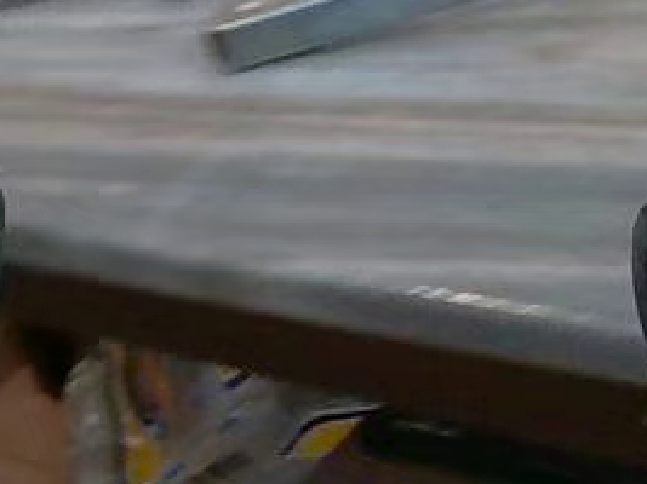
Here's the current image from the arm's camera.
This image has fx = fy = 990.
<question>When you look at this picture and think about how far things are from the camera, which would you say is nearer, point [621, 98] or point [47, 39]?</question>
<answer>point [621, 98]</answer>
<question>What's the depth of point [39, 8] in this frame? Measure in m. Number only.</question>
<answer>0.373</answer>
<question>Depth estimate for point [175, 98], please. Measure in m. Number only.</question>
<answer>0.309</answer>
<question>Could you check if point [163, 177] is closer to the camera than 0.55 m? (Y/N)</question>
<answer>Y</answer>
